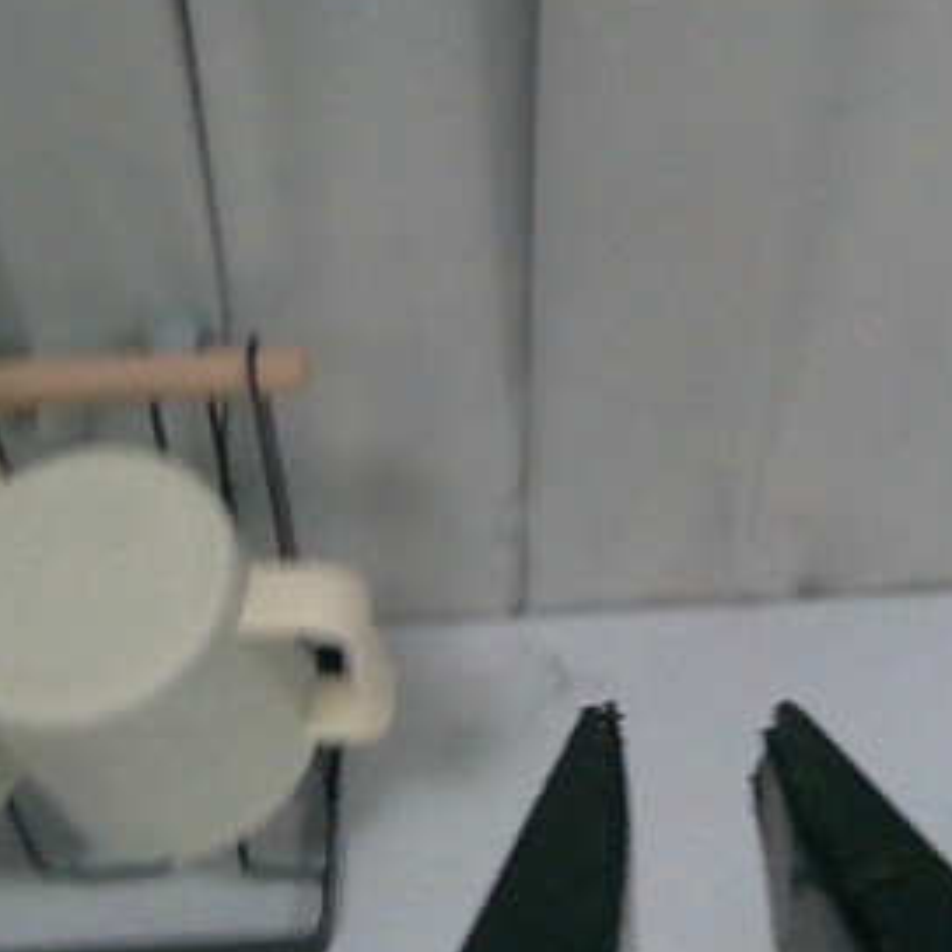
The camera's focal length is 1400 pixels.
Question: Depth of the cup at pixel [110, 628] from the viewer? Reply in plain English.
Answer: In this image, the depth of the cup at pixel [110, 628] is roughly 323 millimeters.

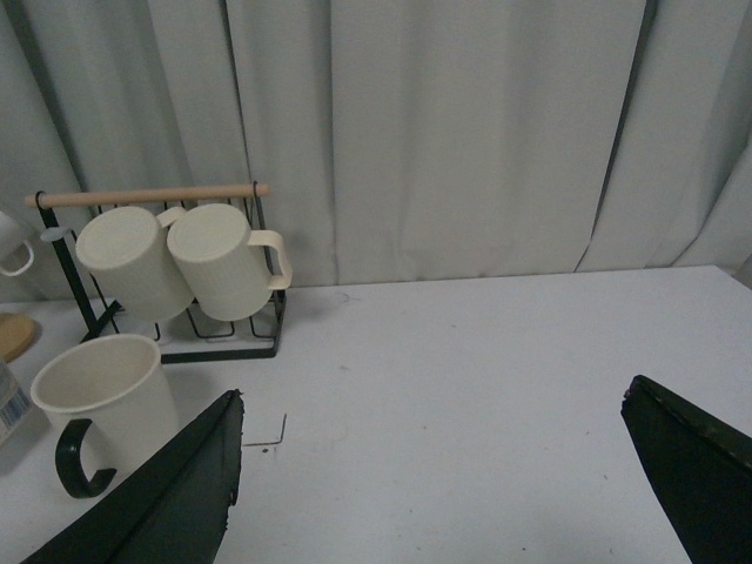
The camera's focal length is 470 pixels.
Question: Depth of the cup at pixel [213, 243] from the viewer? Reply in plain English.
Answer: In this image, the depth of the cup at pixel [213, 243] is roughly 421 millimeters.

